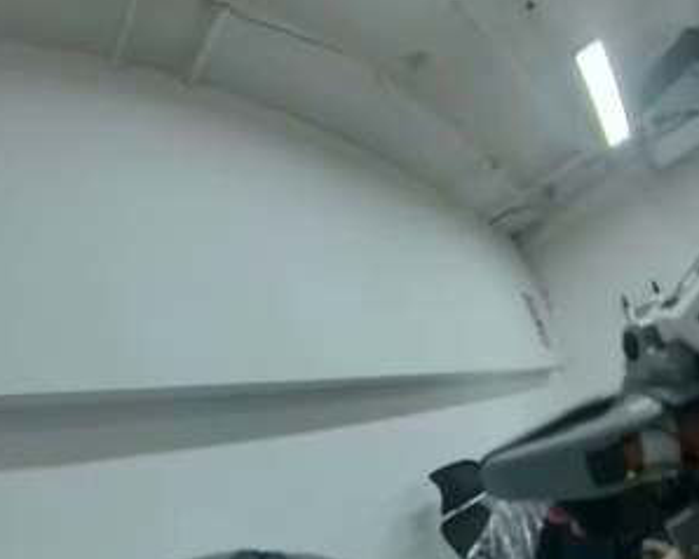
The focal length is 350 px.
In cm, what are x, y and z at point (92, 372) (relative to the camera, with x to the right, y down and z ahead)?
(-53.2, 17.1, 59.9)

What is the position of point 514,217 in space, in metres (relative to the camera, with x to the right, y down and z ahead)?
(1.654, -0.662, 3.732)

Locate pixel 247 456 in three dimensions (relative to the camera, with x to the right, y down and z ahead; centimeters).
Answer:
(-26.9, 48.5, 87.0)

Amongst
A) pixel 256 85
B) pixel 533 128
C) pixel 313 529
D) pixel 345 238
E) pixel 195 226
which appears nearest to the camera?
pixel 313 529

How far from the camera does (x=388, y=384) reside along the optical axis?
1.37 metres

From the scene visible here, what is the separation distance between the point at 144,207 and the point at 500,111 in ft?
8.58

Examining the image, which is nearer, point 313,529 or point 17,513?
point 17,513

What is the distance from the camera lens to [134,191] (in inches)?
37.91

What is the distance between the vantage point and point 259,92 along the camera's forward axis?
5.989ft

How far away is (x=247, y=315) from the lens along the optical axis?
3.210 ft

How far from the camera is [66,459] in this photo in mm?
554

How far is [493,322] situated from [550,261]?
2114 millimetres

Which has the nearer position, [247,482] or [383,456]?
[247,482]

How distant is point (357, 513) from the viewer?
102.1cm

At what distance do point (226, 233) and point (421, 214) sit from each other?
1.56 meters

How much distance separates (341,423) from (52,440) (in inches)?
35.58

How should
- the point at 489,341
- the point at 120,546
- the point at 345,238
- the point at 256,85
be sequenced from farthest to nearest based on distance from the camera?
1. the point at 489,341
2. the point at 256,85
3. the point at 345,238
4. the point at 120,546

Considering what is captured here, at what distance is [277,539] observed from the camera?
79.2cm

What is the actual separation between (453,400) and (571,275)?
9.215 feet

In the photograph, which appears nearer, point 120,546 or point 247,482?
point 120,546

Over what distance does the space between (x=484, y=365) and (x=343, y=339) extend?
1.06 meters

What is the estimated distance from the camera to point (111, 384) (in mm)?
613

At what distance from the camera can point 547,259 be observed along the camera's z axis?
13.070 feet
